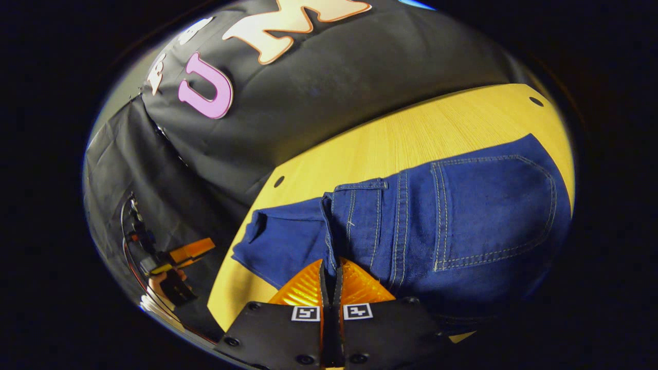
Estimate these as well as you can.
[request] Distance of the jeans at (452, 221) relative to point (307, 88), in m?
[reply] roughly 0.416 meters
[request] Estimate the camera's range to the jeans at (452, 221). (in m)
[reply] roughly 0.093 meters
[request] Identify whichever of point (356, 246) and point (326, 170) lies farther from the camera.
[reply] point (326, 170)
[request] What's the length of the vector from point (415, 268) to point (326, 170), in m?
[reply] roughly 0.302 meters
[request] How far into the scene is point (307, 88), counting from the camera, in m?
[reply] roughly 0.332 meters
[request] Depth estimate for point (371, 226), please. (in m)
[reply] roughly 0.136 meters
